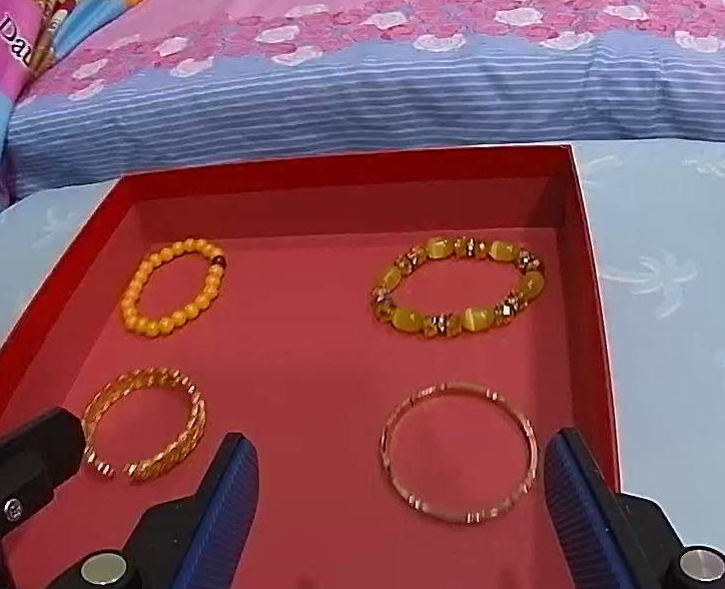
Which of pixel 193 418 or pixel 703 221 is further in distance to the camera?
pixel 703 221

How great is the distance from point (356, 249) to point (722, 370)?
183 millimetres

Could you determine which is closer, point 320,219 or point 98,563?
point 98,563

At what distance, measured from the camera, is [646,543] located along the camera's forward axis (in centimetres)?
7.9

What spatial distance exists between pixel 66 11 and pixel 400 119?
44.6 cm

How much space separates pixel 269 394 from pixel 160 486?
0.199 feet

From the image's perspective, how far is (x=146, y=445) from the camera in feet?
0.81

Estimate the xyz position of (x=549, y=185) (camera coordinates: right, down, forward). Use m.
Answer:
(0.089, -0.052, 0.284)

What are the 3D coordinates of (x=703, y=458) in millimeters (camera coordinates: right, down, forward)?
(123, 60, 195)

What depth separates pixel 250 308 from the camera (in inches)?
11.75

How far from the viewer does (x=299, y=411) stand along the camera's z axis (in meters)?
0.25

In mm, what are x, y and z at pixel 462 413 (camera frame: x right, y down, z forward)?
(38, 46, 233)

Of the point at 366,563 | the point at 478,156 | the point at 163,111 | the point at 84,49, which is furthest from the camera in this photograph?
the point at 84,49

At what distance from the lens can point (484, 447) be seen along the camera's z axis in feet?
0.72

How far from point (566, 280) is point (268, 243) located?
157mm

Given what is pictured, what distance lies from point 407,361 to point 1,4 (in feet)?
1.77

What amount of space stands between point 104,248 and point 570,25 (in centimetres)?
35.4

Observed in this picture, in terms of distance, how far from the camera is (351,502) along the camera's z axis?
214mm

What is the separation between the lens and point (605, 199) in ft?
1.01

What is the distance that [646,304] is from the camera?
0.25 m

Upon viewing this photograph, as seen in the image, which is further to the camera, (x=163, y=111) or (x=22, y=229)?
(x=163, y=111)

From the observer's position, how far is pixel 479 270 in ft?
0.94

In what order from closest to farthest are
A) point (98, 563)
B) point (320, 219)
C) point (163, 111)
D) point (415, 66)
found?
1. point (98, 563)
2. point (320, 219)
3. point (415, 66)
4. point (163, 111)
